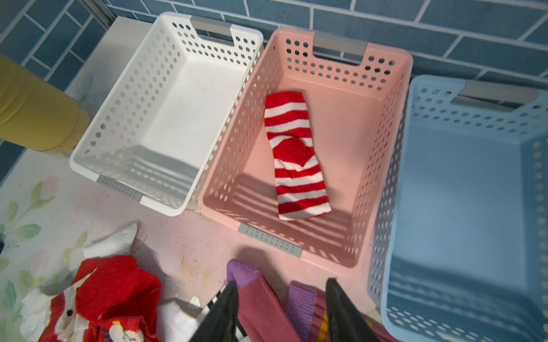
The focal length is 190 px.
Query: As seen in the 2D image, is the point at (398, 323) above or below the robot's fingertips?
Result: Below.
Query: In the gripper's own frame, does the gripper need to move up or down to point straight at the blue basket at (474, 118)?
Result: Up.
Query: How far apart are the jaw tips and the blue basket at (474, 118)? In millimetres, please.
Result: Roughly 371 mm.
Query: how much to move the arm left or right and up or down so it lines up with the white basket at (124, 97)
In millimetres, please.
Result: 260 mm left and 55 mm up.
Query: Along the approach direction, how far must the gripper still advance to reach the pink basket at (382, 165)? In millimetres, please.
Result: Roughly 163 mm.
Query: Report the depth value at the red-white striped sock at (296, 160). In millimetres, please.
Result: Roughly 315 mm.
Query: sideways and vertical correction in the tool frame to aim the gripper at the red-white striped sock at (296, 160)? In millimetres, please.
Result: 31 mm right and 30 mm down.
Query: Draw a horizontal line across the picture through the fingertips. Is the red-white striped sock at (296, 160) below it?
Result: No.
